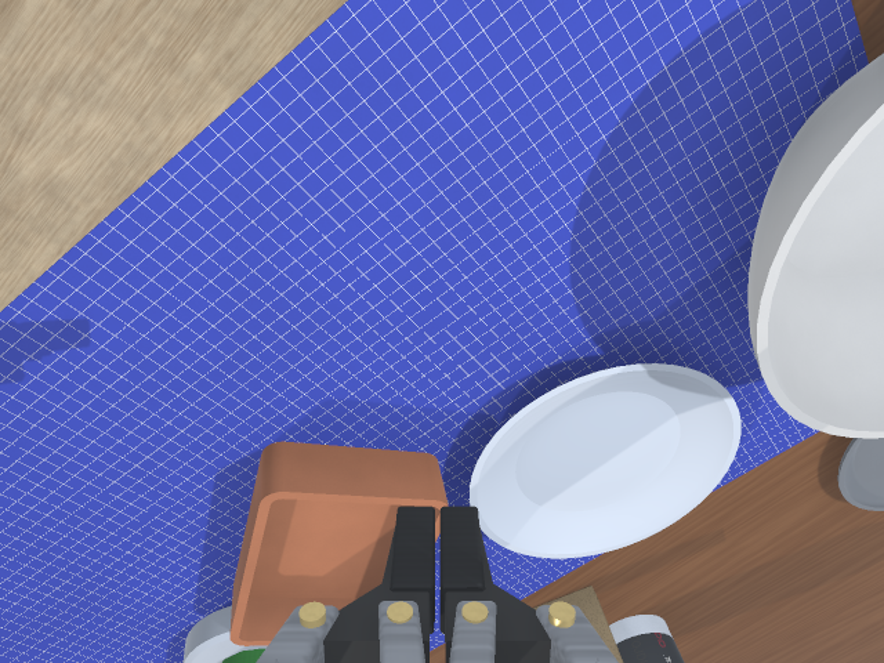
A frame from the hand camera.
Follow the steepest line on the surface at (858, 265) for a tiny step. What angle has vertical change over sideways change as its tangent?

0 deg

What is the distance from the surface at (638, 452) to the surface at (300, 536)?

20.2cm

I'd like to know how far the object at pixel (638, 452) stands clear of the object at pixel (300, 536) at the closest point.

1.4cm

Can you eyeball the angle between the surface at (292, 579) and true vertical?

90 deg

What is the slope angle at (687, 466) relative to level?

24 deg

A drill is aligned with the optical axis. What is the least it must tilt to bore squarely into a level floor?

39 deg

